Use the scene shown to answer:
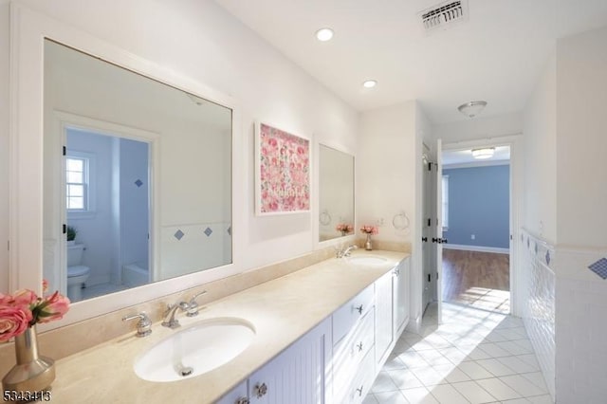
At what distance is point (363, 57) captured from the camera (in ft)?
6.25

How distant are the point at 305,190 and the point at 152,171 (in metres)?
1.14

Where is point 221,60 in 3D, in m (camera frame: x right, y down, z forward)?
(-0.44, -0.76, 1.43)

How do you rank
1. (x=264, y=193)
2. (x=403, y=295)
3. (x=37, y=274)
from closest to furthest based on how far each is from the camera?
(x=37, y=274), (x=264, y=193), (x=403, y=295)

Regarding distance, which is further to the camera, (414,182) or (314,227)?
(414,182)

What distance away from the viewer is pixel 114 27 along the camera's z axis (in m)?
1.01

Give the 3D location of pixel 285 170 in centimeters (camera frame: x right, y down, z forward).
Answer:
(-12, -23, 190)

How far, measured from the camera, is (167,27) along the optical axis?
1181mm

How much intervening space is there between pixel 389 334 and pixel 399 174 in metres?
1.50

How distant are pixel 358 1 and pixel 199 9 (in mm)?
802

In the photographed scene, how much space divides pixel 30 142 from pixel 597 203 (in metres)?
2.71

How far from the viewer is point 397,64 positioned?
200 cm

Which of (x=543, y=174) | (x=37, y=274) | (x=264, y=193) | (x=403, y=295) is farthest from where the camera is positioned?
(x=403, y=295)

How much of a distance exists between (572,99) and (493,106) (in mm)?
1330

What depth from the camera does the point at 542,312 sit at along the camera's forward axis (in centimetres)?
206

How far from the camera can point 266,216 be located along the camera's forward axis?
173 cm

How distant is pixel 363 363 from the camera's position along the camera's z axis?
1.67m

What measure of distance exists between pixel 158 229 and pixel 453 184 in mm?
7620

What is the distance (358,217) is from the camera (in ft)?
9.80

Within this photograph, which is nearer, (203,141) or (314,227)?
(203,141)

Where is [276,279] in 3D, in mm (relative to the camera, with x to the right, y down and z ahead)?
(-177, 506, 1750)

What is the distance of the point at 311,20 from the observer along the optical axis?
1.53 metres
